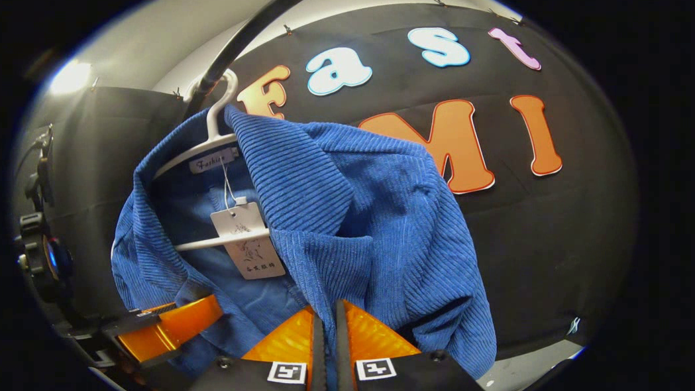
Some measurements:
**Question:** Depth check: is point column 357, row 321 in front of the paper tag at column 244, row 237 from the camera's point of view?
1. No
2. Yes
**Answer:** 2

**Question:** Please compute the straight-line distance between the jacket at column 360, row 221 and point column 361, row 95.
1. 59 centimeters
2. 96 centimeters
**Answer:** 1

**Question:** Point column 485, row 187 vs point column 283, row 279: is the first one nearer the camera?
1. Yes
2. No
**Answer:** 2

